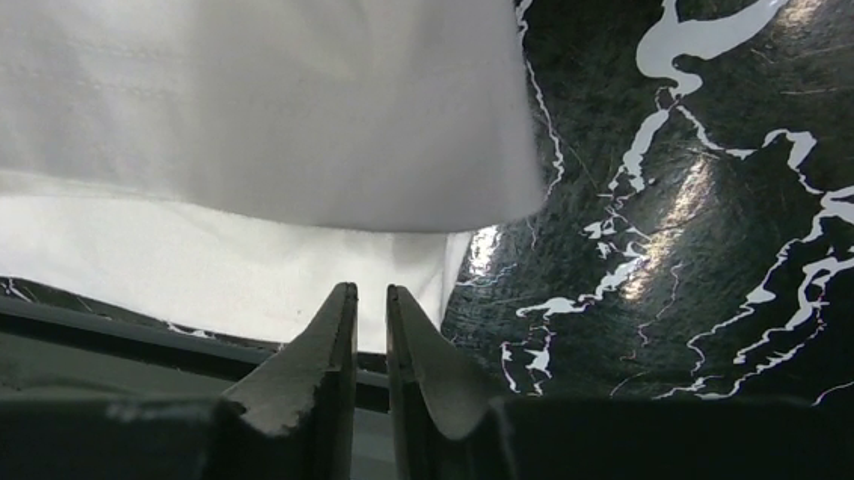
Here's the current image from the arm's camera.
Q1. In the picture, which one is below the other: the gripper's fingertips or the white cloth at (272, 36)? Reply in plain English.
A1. In the picture, the gripper's fingertips are below the white cloth at (272, 36).

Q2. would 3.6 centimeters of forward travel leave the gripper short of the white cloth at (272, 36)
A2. no

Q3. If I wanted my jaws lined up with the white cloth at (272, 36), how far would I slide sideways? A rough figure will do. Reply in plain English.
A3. Close to 2 centimeters to the left.

